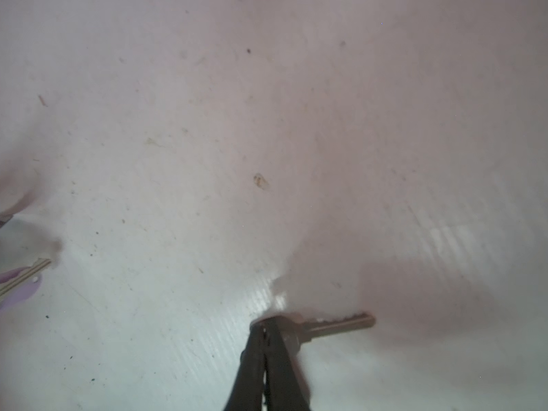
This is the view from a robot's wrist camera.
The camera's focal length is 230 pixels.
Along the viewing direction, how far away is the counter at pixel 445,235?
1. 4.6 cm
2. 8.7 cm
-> 2. 8.7 cm
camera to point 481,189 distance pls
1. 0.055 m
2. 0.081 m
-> 2. 0.081 m
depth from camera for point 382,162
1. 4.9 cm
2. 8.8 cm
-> 2. 8.8 cm
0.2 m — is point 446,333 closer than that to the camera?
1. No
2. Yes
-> 2. Yes
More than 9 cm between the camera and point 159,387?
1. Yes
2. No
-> 1. Yes
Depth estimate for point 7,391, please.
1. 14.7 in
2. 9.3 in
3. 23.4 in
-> 2. 9.3 in
